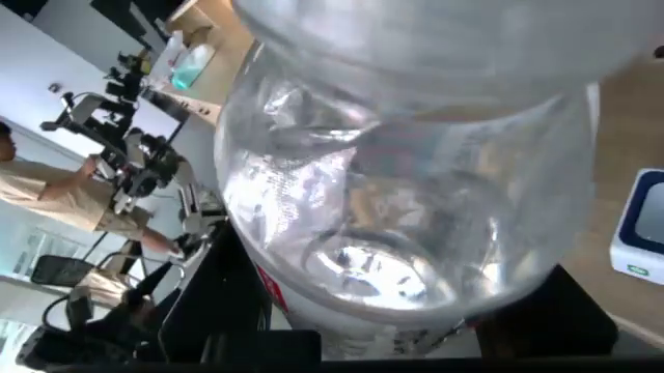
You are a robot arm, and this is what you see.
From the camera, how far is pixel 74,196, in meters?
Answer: Somewhere near 2.476m.
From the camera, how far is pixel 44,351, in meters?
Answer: Somewhere near 0.484m.
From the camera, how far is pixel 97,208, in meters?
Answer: Somewhere near 2.589m.
